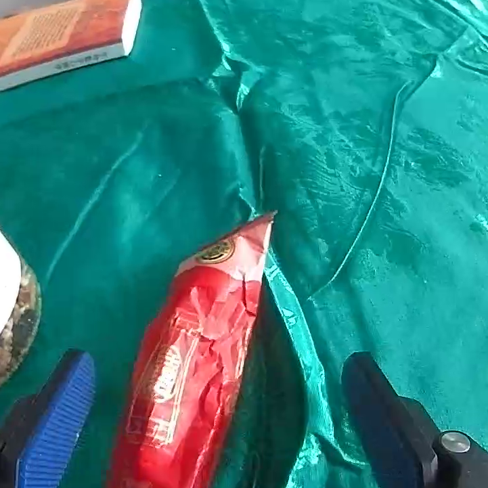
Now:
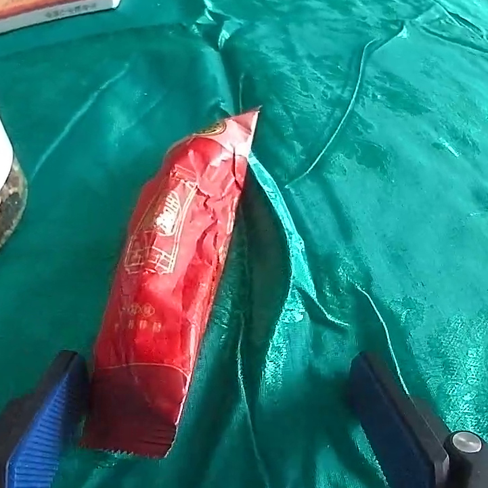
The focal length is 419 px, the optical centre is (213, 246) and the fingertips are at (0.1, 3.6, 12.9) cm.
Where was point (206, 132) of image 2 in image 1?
[213, 255]
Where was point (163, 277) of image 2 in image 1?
[162, 449]
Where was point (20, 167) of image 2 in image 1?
[32, 274]
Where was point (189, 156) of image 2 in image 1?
[192, 294]
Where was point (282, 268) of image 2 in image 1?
[298, 412]
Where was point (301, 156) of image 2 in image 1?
[326, 258]
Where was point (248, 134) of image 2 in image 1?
[260, 252]
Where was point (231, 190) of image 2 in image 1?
[242, 322]
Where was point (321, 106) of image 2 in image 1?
[349, 187]
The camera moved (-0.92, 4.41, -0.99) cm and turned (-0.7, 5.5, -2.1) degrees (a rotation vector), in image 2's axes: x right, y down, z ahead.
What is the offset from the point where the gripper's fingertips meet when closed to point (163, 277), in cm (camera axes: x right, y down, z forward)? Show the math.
Same point in image 1: (162, 449)
Lens distortion: too large to triangulate
Depth ≈ 10.9 cm
Right of the camera = (x − centre x) × depth / focal length = (163 − 213) × 10.9 / 419 = -1.3 cm
Down from the camera = (y − centre y) × depth / focal length = (277 − 246) × 10.9 / 419 = 0.8 cm
From the fingertips = (right, down, depth) − fingertips = (-1.3, 0.8, 10.9) − (0.1, 3.6, 12.9) = (-1.4, -2.8, -2.0) cm
Between the fingers? no
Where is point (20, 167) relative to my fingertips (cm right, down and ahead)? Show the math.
Same point in image 1: (32, 274)
Lens distortion: too large to triangulate
Depth ≈ 17.8 cm
Right of the camera ≈ -9.0 cm
Down from the camera ≈ -3.7 cm
From the fingertips = (right, down, depth) − fingertips = (-9.0, -3.7, 17.8) − (0.1, 3.6, 12.9) = (-9.1, -7.3, 4.9) cm
Between the fingers? no
